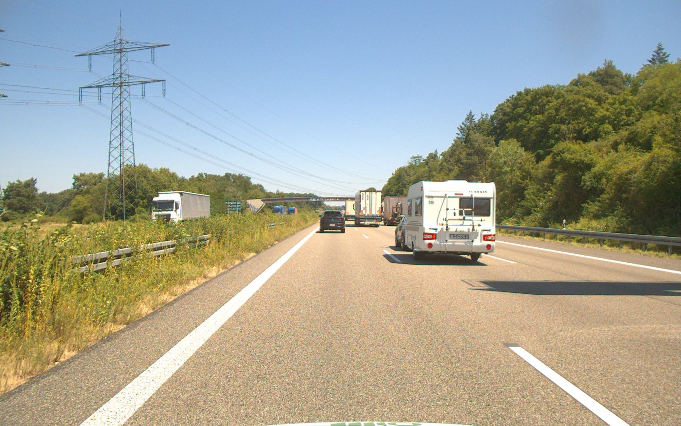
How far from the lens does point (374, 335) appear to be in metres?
7.27

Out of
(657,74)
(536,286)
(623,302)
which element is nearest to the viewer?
(623,302)

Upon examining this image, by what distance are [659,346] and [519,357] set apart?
1.90m

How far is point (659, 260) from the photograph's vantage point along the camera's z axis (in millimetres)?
19871

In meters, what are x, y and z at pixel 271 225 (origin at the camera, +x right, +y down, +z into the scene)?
(-4.36, 0.91, 33.70)

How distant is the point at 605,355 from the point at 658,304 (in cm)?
451

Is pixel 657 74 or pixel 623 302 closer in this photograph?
pixel 623 302

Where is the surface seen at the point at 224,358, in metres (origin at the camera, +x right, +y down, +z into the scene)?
(-1.28, 1.49, 6.03)

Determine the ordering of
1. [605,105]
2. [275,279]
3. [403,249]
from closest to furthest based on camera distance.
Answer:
1. [275,279]
2. [403,249]
3. [605,105]

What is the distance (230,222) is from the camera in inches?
910

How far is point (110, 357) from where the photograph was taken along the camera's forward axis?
592 cm

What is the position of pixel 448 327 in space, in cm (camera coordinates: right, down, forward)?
(138, 152, 775)

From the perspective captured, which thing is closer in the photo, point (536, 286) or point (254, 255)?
point (536, 286)

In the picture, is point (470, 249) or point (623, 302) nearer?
point (623, 302)

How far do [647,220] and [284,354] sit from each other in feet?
98.8

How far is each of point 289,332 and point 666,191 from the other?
28.8 meters

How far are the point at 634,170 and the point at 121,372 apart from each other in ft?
120

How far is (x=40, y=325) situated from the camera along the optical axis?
6.80 metres

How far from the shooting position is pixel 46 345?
242 inches

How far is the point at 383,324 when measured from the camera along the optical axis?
8.03 metres

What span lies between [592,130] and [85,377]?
63.3m

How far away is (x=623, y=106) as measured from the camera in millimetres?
58830

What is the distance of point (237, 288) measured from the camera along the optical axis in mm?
11673
